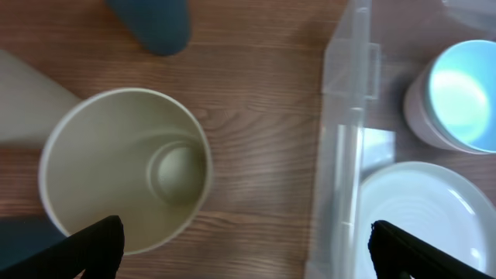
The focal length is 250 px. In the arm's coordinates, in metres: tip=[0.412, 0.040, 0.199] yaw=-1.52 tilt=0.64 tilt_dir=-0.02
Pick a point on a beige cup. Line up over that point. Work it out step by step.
Beige cup: pixel (36, 101)
Where the gripper would land: (238, 199)
Error right in the image: about -0.176 m
Error up in the image: about 0.085 m
Image right, in the arm's axes = (cos(yaw), sin(yaw)) = (cos(-1.52), sin(-1.52)) = (0.051, -0.999)
Image up, in the arm's axes = (-sin(yaw), cos(yaw)) = (0.999, 0.051)
Move = error right * image right + error up * image up = -0.176 * (0.051, -0.999) + 0.085 * (0.999, 0.051) = (0.076, 0.180) m
New position = tip + move = (0.412, 0.040) + (0.076, 0.180) = (0.488, 0.220) m
Distance to move = sqrt(0.076^2 + 0.180^2) = 0.195 m
Lined up already (within 0.02 m)? 0.195 >= 0.02, so no
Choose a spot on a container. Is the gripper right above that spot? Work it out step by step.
Container: pixel (393, 33)
Where the gripper would land: (238, 199)
Error right in the image: about 0.177 m
Error up in the image: about 0.193 m
Image right, in the arm's axes = (cos(yaw), sin(yaw)) = (cos(-1.52), sin(-1.52)) = (0.051, -0.999)
Image up, in the arm's axes = (-sin(yaw), cos(yaw)) = (0.999, 0.051)
Move = error right * image right + error up * image up = 0.177 * (0.051, -0.999) + 0.193 * (0.999, 0.051) = (0.202, -0.167) m
New position = tip + move = (0.412, 0.040) + (0.202, -0.167) = (0.614, -0.127) m
Distance to move = sqrt(0.202^2 + (-0.167)^2) = 0.262 m
Lined up (within 0.02 m)? 0.262 >= 0.02, so no
